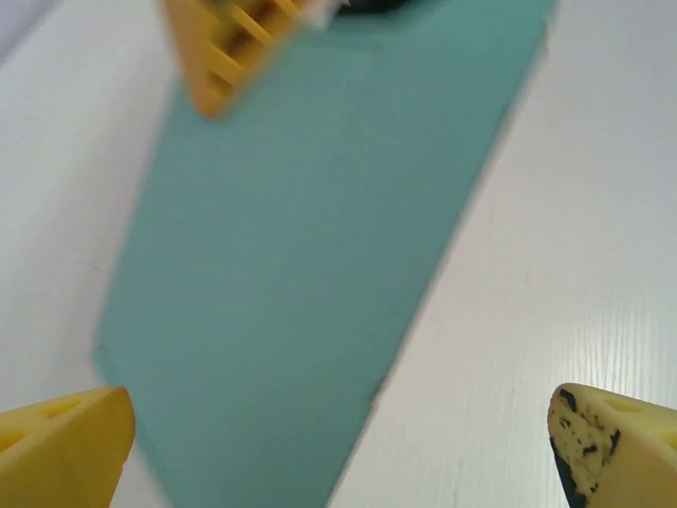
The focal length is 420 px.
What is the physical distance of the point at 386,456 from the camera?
0.801 ft

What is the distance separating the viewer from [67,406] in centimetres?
8.1

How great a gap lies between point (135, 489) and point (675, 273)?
37.9cm

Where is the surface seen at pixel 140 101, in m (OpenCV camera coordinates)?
(-0.181, -0.142, 0.384)

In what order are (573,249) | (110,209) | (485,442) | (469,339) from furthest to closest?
(110,209), (573,249), (469,339), (485,442)

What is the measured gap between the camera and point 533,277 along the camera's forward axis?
290 millimetres

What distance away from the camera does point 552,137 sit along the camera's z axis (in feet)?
1.13

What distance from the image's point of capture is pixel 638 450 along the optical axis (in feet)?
0.22

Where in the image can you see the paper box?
(317, 265)

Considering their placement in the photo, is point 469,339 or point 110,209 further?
point 110,209

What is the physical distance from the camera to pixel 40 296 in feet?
0.98

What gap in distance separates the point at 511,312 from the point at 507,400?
0.06 meters

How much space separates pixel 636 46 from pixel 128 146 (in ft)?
1.56

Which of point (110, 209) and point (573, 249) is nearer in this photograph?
point (573, 249)

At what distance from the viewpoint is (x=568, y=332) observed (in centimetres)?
27.1

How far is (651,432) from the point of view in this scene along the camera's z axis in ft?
0.22

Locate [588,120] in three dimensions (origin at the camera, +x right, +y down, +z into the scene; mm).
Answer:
(217, -114, 350)

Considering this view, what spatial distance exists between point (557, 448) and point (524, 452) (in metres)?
0.18
